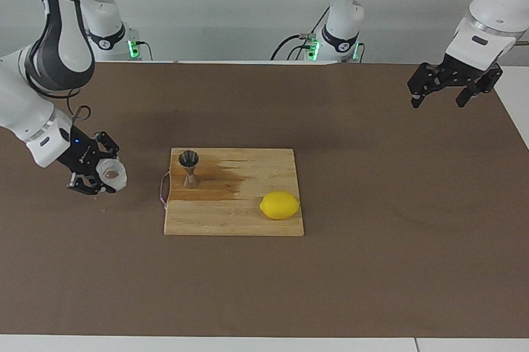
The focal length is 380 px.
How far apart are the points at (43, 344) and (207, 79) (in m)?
0.804
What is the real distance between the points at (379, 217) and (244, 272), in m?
0.360
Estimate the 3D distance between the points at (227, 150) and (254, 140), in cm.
9.1
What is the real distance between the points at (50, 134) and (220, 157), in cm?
45.3
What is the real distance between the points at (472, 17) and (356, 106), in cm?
55.8
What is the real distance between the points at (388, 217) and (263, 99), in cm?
47.3
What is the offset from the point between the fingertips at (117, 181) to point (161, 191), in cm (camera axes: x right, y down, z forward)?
8.4, 3.8, 10.1
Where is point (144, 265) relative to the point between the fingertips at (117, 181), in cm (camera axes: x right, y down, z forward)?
6.0, 19.1, -0.3
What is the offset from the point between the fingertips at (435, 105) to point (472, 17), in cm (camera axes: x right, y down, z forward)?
-4.1, -12.4, -17.1
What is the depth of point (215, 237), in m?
0.901
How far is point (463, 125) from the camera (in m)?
1.108
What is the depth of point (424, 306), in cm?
82.0
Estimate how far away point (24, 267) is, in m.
0.858
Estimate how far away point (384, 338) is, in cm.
77.9
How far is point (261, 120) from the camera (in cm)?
111.4
